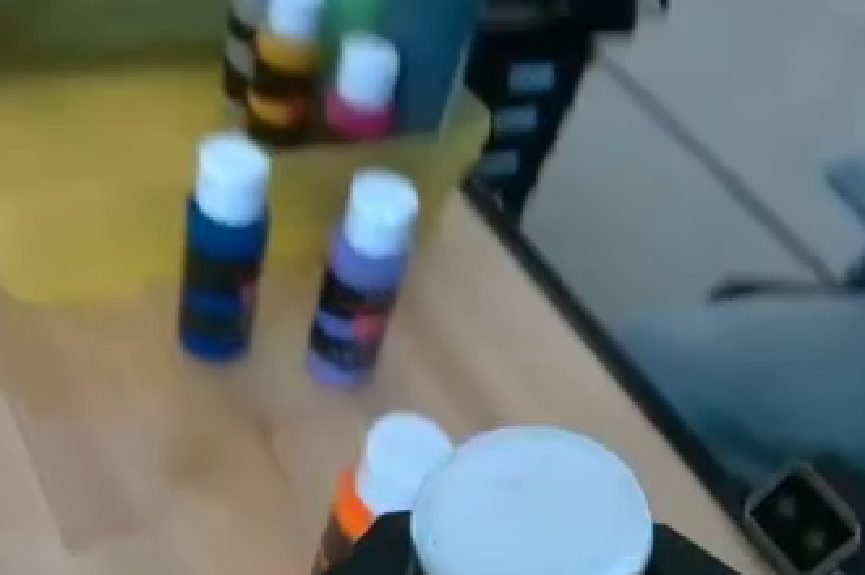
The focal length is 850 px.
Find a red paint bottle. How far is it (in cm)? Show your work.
Location: (369, 61)
Edge pixels: (357, 141), (366, 34)
Apparent span = sqrt((366 - 357)**2 + (141 - 34)**2) = 107 px
Physical span ~ 5.0 cm
Depth = focal length * physical span / apparent span = 850 * 5.0 / 107 = 39.7 cm
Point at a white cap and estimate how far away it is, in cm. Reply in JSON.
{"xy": [531, 513], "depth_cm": 9.7}
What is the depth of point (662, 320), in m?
0.876
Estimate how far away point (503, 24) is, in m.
0.633
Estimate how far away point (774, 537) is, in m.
0.383
